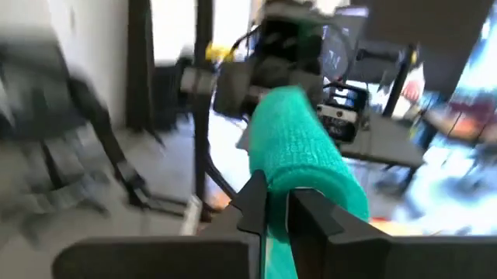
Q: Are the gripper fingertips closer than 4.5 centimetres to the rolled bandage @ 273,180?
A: yes
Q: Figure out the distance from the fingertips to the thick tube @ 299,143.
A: The fingertips are 0.020 metres from the thick tube @ 299,143.
